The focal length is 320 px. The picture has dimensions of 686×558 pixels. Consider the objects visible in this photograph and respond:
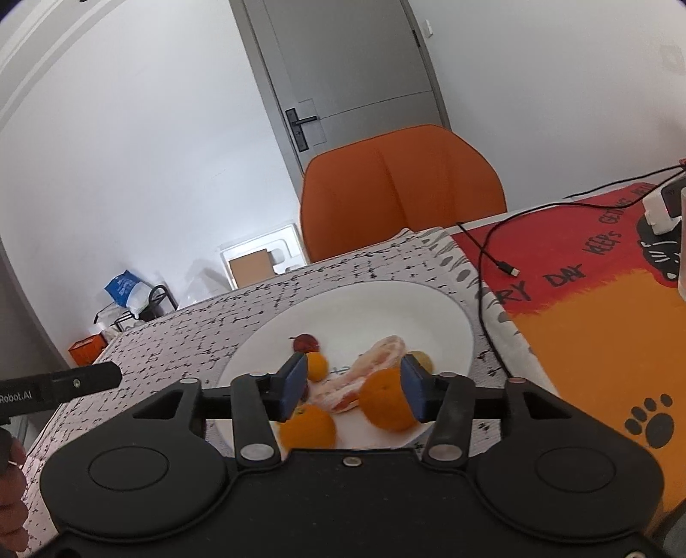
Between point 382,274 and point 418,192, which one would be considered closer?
point 382,274

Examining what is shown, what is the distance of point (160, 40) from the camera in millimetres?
1149

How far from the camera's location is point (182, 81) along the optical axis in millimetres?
1294

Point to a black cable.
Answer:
(480, 267)

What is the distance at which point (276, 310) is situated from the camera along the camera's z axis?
396 mm

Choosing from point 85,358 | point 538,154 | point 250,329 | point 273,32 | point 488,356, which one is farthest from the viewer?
point 85,358

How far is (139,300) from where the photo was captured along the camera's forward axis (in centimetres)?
163.4

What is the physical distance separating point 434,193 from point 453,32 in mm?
887

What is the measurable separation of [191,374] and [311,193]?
1.551 feet

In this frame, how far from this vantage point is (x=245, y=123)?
144.4cm

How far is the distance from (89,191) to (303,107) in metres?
1.478

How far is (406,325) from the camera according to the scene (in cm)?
27.2

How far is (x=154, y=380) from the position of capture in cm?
33.4

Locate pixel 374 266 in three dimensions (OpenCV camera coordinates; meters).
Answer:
(0.029, -0.022, 0.418)

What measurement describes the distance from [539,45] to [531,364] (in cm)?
87.6

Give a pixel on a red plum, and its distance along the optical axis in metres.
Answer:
[305, 342], 0.283 metres

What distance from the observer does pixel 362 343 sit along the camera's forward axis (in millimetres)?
284

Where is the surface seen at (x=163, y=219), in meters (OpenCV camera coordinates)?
(-1.115, -0.375, 1.632)

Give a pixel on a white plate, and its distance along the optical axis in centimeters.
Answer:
(429, 296), 26.6 centimeters

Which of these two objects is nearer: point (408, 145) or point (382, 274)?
point (382, 274)

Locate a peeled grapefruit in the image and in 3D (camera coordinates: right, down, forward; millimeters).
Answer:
(377,356), at (19, 55, 237)

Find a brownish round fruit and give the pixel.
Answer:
[422,359]
